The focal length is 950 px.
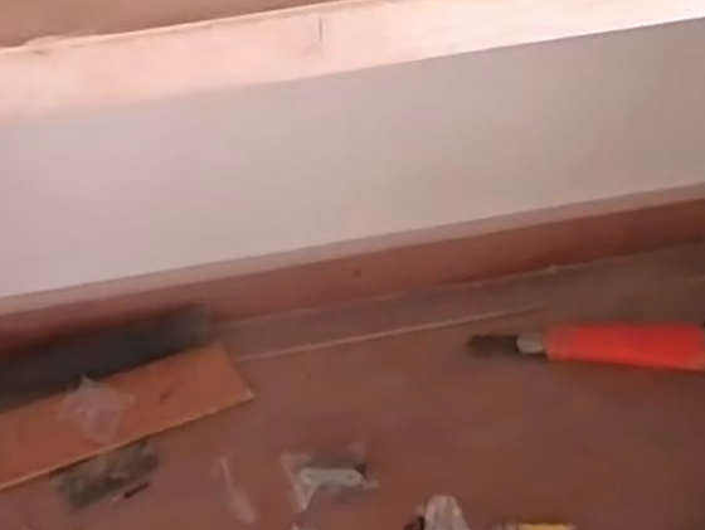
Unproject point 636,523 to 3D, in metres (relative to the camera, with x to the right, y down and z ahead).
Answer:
(0.166, 0.151, 0.563)

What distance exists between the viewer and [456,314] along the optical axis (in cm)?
70.2

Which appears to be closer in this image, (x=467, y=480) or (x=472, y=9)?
(x=472, y=9)

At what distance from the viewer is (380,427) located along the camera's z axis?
2.072ft

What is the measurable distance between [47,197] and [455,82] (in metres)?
0.319

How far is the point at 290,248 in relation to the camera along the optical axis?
2.444 ft

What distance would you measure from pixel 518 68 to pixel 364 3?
0.550m

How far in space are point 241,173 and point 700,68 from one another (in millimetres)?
354

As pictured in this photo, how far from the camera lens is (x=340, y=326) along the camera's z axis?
2.313 ft

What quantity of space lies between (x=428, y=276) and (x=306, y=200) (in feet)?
0.370

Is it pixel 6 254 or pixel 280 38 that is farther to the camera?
pixel 6 254

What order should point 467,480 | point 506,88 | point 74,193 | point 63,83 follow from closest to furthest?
point 63,83
point 467,480
point 74,193
point 506,88

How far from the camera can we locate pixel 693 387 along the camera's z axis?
640 mm

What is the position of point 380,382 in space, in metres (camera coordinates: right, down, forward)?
(0.020, 0.082, 0.665)

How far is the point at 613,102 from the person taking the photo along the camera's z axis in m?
0.746

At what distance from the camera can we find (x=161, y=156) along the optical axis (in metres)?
0.685

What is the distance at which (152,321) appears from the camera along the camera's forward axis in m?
0.697

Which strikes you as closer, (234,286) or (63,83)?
(63,83)

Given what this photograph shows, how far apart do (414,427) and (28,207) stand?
31.3 centimetres

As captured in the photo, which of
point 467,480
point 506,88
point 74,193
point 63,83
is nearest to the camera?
point 63,83

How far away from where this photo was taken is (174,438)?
639mm

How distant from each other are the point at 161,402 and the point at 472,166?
30.8 cm

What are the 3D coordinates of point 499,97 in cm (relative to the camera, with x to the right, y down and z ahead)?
(11.4, -13.1, 74.6)
